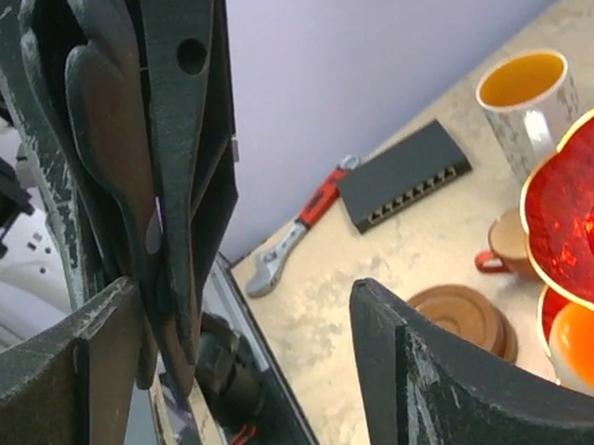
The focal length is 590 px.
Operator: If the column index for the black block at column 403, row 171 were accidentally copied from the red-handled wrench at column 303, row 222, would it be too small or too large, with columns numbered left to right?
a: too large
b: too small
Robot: b
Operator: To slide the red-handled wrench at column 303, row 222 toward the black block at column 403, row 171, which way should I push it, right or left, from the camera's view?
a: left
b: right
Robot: b
